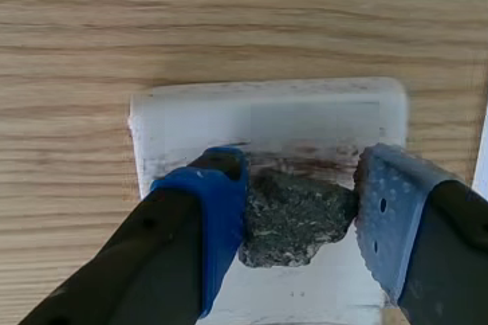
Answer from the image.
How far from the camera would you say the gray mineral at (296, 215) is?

I'd say 129 mm.

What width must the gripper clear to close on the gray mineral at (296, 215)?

Looks like 25 mm.

